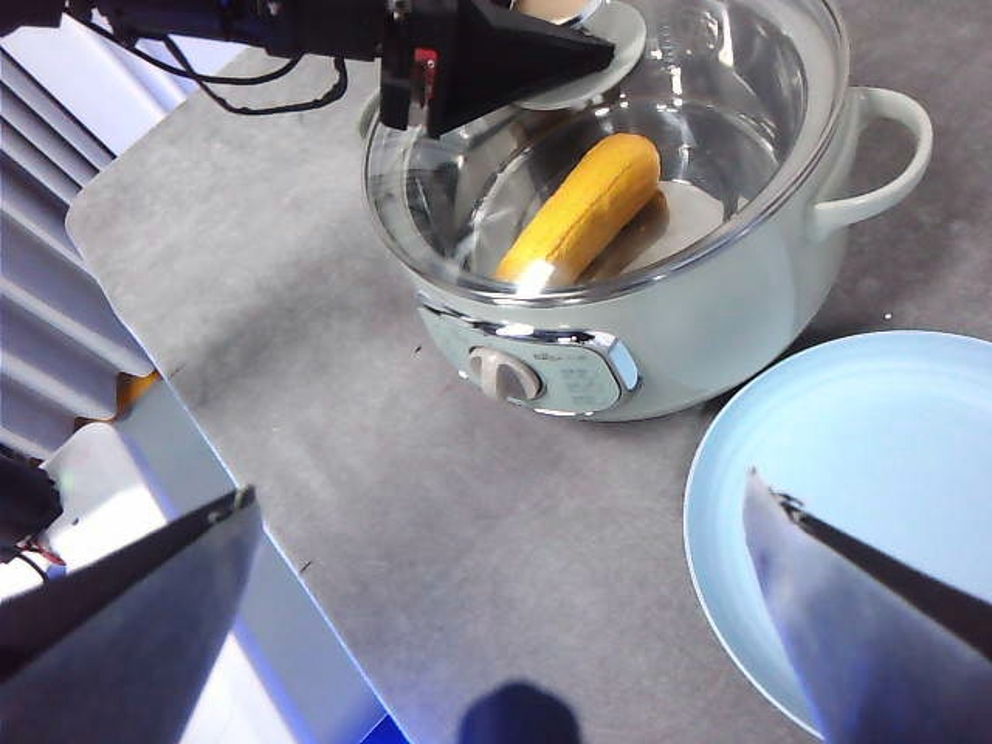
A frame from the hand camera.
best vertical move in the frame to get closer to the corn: up
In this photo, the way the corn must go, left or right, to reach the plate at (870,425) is right.
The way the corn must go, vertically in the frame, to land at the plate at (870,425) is down.
